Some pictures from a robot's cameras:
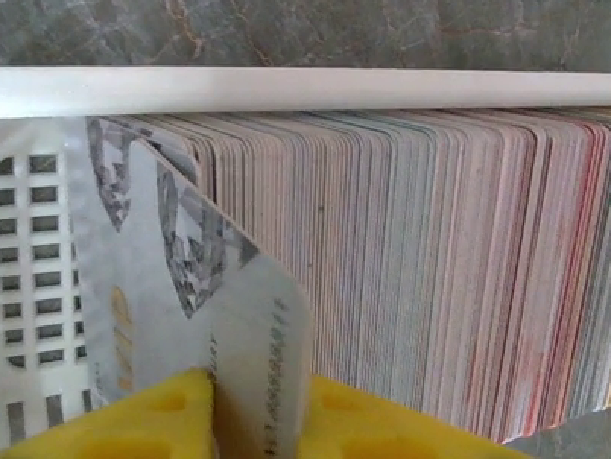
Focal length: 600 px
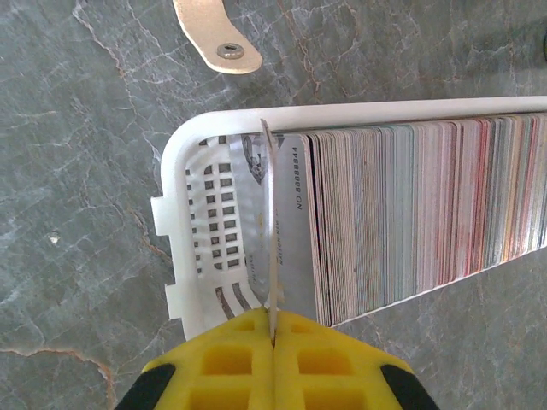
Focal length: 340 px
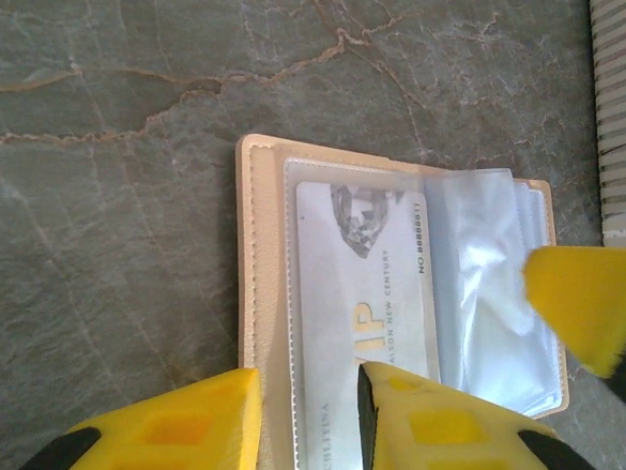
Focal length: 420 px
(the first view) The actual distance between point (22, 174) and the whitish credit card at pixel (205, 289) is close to 2.8 in.
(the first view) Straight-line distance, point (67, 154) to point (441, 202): 3.2 in.
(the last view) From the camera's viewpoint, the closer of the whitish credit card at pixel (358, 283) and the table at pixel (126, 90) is the table.
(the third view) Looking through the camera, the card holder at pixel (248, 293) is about 4.3 in away.
